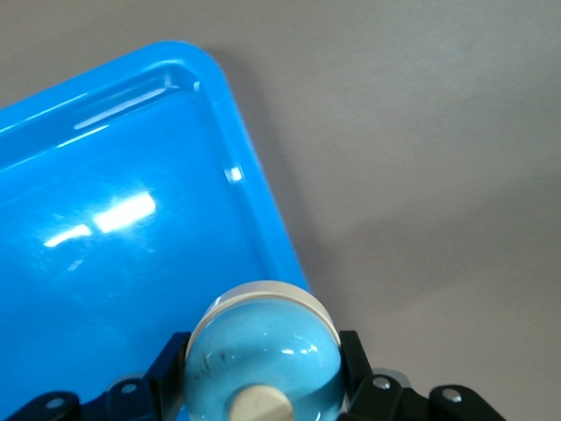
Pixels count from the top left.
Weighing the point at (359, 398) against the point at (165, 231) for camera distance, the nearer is the point at (359, 398).
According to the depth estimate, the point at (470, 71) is 9.5 inches from the camera.
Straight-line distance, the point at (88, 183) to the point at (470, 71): 10.9 inches.
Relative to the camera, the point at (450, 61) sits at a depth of 9.5 inches.
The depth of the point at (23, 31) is 10.1 inches.
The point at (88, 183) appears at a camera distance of 10.3 inches.
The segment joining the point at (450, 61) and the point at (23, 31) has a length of 11.6 inches.
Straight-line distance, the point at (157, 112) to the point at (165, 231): 3.3 inches.
